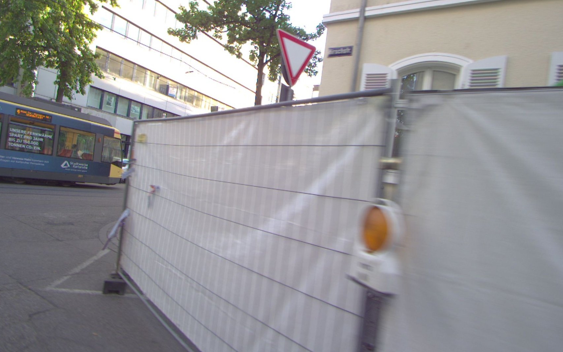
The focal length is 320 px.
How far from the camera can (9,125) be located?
11907 millimetres

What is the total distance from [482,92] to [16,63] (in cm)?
2279

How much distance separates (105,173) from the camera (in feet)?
50.7

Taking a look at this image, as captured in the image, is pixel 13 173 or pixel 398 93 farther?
pixel 13 173

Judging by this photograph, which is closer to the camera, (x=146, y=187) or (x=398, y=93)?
(x=398, y=93)

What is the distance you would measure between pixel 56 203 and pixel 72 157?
523 centimetres

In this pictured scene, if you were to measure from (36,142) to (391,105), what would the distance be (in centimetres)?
1525

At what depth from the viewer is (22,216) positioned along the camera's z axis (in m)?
7.12

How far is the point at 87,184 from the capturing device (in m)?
14.7

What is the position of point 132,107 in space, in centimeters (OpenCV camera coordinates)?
(-1319, -584, 2847)

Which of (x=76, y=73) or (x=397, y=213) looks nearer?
(x=397, y=213)

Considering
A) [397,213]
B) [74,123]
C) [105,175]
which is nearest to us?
[397,213]

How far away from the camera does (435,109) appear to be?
1245mm

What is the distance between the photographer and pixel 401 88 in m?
1.44

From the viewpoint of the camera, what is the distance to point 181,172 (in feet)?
10.1

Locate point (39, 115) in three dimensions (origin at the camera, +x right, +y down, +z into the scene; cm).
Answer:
(-972, -232, 1278)

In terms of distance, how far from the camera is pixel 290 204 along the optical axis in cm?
202

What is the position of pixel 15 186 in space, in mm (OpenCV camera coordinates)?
(-10345, 396, 12305)

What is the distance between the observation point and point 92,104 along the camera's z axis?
25913 millimetres

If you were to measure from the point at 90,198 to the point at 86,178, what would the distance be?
3036mm

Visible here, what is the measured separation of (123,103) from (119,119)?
180 centimetres

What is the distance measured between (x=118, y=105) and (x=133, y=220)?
22.4 meters

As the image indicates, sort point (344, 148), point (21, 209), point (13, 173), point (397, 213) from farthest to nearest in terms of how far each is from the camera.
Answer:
point (13, 173), point (21, 209), point (344, 148), point (397, 213)
